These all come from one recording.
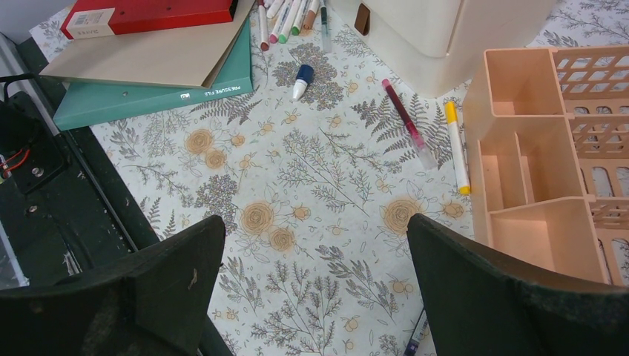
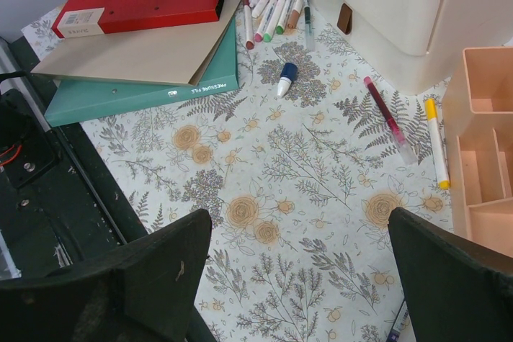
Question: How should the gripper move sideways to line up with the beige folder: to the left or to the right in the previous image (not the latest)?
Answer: left

